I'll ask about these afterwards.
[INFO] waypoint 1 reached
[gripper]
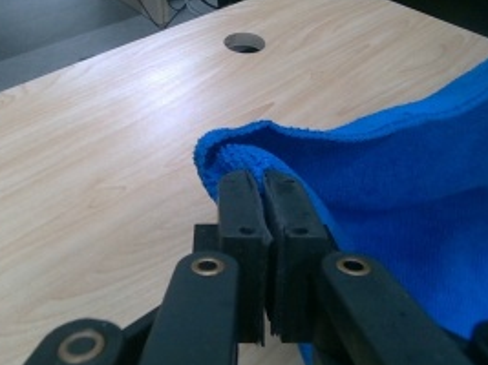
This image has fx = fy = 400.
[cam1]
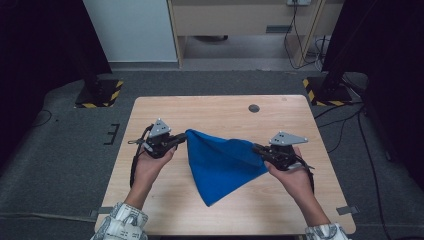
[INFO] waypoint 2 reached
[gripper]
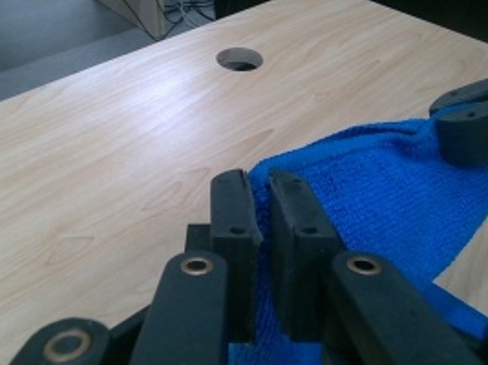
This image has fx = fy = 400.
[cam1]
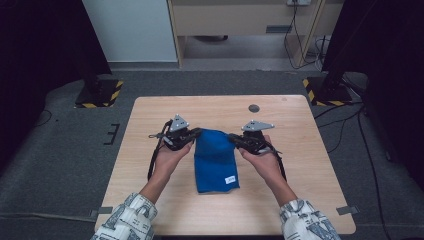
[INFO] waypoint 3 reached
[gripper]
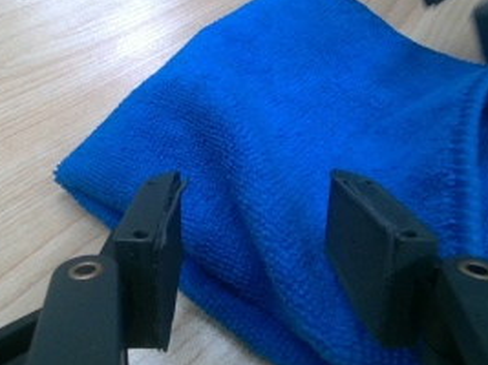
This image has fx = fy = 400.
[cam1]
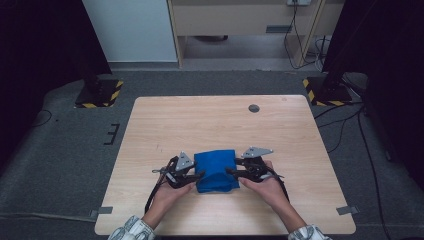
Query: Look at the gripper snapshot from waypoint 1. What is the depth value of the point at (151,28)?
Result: Approx. 5.4 ft.
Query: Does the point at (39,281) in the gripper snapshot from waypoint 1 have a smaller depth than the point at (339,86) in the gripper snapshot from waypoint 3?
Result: No.
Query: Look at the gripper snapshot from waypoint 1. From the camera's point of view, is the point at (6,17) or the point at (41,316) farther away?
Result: The point at (6,17).
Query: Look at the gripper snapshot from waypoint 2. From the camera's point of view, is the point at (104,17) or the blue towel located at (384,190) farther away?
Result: The point at (104,17).
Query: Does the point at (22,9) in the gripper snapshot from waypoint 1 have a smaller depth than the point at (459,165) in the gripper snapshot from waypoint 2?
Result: No.
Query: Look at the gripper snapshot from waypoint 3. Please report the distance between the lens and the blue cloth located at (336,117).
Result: Approx. 0.5 ft.
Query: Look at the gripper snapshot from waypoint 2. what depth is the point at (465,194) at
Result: Approx. 0.5 ft.
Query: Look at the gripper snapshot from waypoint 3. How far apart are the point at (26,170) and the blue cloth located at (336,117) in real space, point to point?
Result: Approx. 0.4 ft.
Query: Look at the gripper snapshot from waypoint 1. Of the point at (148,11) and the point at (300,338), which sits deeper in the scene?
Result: The point at (148,11).
